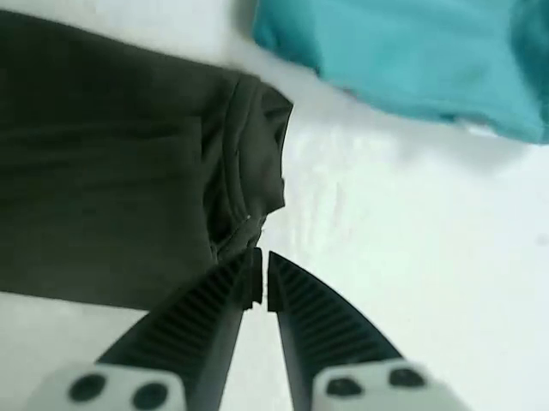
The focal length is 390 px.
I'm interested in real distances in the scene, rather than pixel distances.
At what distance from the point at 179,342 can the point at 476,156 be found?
0.608 ft

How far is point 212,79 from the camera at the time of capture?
0.184 m

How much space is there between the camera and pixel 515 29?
0.180m

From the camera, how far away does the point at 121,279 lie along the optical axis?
194mm

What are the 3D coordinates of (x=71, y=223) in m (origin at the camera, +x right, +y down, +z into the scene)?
(-0.102, 0.009, 0.187)

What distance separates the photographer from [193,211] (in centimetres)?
18.8

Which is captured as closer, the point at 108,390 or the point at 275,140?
the point at 108,390

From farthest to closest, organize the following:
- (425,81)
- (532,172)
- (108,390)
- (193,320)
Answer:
(532,172)
(425,81)
(193,320)
(108,390)

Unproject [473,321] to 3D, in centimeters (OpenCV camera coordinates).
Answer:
(10.8, 6.6, 22.2)

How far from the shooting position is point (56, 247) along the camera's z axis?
188 mm

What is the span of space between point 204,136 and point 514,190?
0.169 m

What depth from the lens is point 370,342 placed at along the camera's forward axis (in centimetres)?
8.7

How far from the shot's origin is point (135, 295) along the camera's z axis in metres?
0.196

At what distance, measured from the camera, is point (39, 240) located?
18.7cm

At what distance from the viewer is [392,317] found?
0.215 m

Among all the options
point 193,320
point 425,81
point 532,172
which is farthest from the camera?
point 532,172

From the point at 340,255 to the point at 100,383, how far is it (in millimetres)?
150

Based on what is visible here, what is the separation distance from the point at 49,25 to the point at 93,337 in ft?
0.497

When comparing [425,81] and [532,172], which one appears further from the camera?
[532,172]

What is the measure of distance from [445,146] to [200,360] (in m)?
0.174

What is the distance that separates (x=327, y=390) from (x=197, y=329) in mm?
35

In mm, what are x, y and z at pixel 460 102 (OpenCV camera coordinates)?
(78, -46, 172)

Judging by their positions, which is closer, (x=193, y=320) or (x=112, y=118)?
(x=193, y=320)
